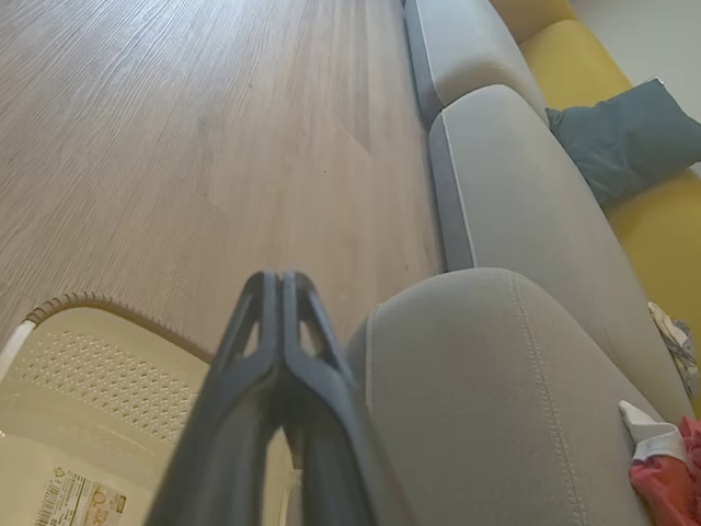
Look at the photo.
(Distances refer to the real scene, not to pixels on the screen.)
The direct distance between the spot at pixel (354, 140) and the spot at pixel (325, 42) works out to 0.39 m.
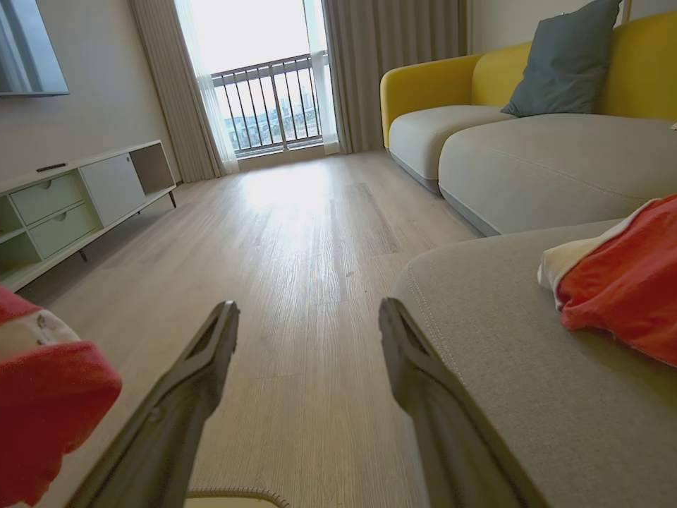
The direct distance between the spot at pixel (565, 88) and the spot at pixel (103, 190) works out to 2.15 m.
